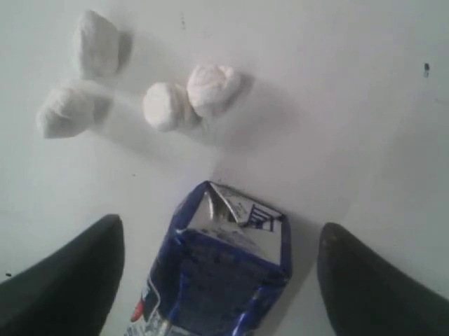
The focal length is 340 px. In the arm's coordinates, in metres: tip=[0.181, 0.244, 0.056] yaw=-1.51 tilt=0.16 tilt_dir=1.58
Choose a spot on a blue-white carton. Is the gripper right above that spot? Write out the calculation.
Blue-white carton: pixel (224, 274)
Spot straight below the gripper: (222, 244)
Gap right in the image ≈ 0.002 m
Gap up in the image ≈ -0.008 m
Image right, in the arm's axes = (cos(yaw), sin(yaw)) = (cos(-1.51), sin(-1.51)) = (0.061, -0.998)
Image up, in the arm's axes = (-sin(yaw), cos(yaw)) = (0.998, 0.061)
Move = gap right · image right + gap up · image up = 0.002 · (0.061, -0.998) + (-0.008) · (0.998, 0.061) = (-0.008, -0.002) m
Target = tip + move = (0.181, 0.244) + (-0.008, -0.002) = (0.173, 0.242) m
Length of the move = √((-0.008)² + (-0.002)²) = 0.008 m
Lined up (within 0.02 m)? 0.008 < 0.02, so yes
